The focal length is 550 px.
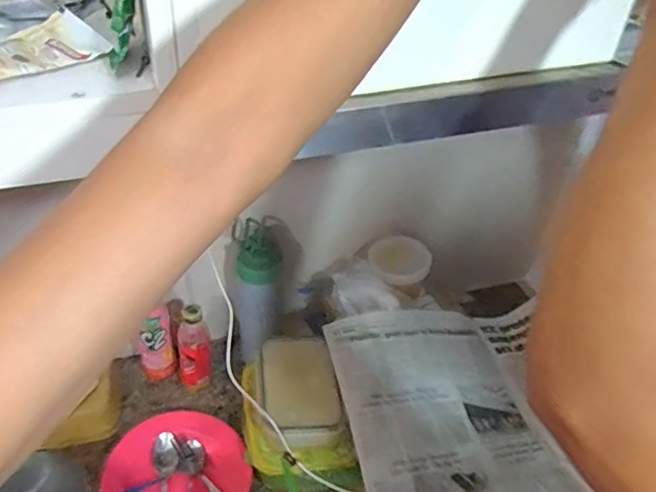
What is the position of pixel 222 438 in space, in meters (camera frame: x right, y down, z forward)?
(-0.165, 0.296, 0.836)

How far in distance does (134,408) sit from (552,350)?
744 millimetres

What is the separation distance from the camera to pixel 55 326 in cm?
21.9

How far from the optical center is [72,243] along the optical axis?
0.235m

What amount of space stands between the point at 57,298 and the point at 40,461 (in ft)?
2.912

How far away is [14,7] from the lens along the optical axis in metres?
0.460

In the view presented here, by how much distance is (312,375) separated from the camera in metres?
0.822

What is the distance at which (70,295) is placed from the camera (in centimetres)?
22.3

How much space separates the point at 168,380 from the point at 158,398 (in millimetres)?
38

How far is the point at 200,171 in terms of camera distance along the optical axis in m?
0.274

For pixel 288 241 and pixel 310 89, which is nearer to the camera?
pixel 310 89

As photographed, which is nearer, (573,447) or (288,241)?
(573,447)

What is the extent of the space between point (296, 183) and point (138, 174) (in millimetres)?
621

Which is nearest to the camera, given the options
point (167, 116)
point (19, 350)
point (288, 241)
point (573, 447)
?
point (19, 350)

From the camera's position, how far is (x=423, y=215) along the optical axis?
105.1 cm

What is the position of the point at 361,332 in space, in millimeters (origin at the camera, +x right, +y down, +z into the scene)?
(47, 131, 859)

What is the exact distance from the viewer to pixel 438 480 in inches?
31.04

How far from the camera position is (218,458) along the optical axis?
0.818m

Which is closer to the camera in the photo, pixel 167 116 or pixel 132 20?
pixel 167 116

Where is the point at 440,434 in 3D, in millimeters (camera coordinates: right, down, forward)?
(154, 268, 825)

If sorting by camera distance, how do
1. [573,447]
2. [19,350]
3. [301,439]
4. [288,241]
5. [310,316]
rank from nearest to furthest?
1. [19,350]
2. [573,447]
3. [301,439]
4. [288,241]
5. [310,316]

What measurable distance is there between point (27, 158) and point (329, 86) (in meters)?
0.236

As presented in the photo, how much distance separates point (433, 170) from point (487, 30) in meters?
0.515
